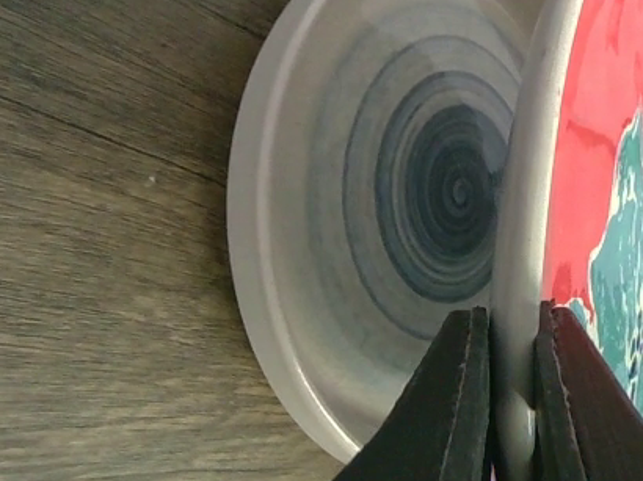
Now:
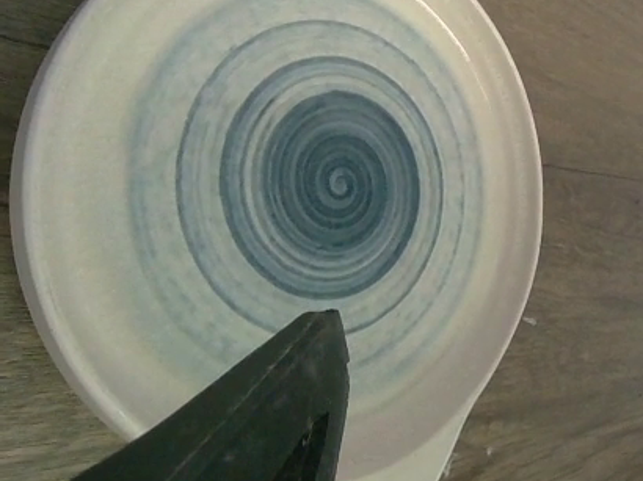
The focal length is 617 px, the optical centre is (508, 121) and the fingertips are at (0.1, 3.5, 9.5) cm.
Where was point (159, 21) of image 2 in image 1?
[347, 18]
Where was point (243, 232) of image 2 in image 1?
[388, 229]
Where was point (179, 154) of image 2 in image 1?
[348, 146]
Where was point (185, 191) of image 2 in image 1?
[349, 183]
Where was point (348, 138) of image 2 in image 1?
[471, 151]
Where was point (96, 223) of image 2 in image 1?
[283, 204]
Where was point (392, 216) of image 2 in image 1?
[495, 231]
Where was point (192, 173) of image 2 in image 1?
[355, 166]
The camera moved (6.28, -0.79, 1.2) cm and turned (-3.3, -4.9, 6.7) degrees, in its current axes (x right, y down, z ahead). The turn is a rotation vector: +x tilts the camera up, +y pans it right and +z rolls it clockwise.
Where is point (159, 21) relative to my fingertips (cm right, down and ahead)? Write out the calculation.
Same point in image 1: (347, 18)
Lens distortion: small
With the camera's turn undone = (347, 18) rotated by (3.3, 4.9, -6.7) degrees = (388, 0)
Shift in x = 388 - 159 = 229 px
Pixels from centre = 388 - 508 = -120 px
Depth = (focal length × move right - pixels from centre × move ahead) / shift = (617 × 6.28 - (-120) × 1.2) / 229 = (3874.76 - (-144)) / 229 = 4018.76 / 229 = 17.5 cm
Right of the camera = (x - centre x) × depth / focal length = (159 - 508) × 17.5 / 617 = -9.9 cm
Down from the camera = (y - centre y) × depth / focal length = (21 - 121) × 17.5 / 617 = -2.8 cm
Offset = (right, down, depth) - fingertips = (-9.9, -2.8, 17.5) - (0.1, 3.5, 9.5) = (-10.0, -6.3, 8.0) cm
Between the fingers? no
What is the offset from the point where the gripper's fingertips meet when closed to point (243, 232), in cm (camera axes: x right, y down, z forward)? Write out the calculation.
Same point in image 1: (388, 229)
Lens distortion: small
With the camera's turn undone = (388, 229) rotated by (3.3, 4.9, -6.7) degrees = (454, 202)
Shift in x = 454 - 243 = 211 px
Pixels from centre = 454 - 508 = -54 px
Depth = (focal length × move right - pixels from centre × move ahead) / shift = (617 × 6.28 - (-54) × 1.2) / 211 = (3874.76 - (-64.8)) / 211 = 3939.56 / 211 = 18.7 cm
Right of the camera = (x - centre x) × depth / focal length = (243 - 508) × 18.7 / 617 = -8.0 cm
Down from the camera = (y - centre y) × depth / focal length = (232 - 121) × 18.7 / 617 = 3.4 cm
Offset = (right, down, depth) - fingertips = (-8.0, 3.4, 18.7) - (0.1, 3.5, 9.5) = (-8.1, -0.1, 9.2) cm
Between the fingers? no
